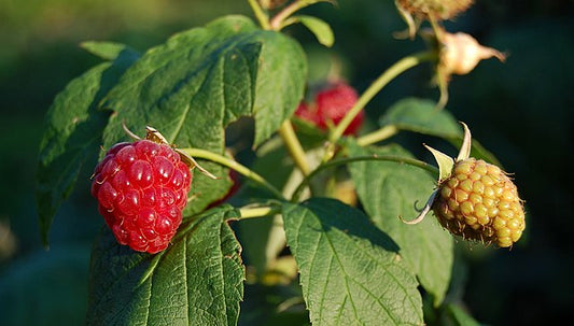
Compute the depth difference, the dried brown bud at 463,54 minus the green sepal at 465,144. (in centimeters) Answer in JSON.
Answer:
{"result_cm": 4.4}
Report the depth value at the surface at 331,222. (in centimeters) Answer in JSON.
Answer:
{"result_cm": 22.4}
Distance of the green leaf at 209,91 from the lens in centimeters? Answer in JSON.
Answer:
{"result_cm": 22.7}
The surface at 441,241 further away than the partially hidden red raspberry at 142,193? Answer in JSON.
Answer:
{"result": true}
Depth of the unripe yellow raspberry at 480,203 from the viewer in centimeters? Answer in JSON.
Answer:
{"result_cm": 20.8}
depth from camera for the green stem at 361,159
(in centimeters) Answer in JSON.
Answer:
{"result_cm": 22.7}
